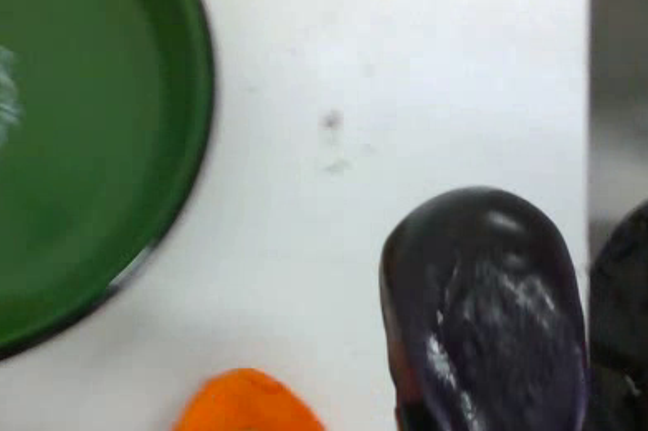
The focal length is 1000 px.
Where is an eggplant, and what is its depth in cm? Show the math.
Position in the image: (496, 377)
Opposite edges: (399, 413), (587, 390)
Size in pixels = √((587 - 399)² + (413 - 390)²) = 189 px
Real size ≈ 3.5 cm
Distance from the camera = focal length × real size / size in pixels = 1000 × 3.5 / 189 = 18.5 cm
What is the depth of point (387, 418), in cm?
37.2
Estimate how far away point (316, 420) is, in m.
0.329
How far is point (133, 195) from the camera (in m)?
0.377
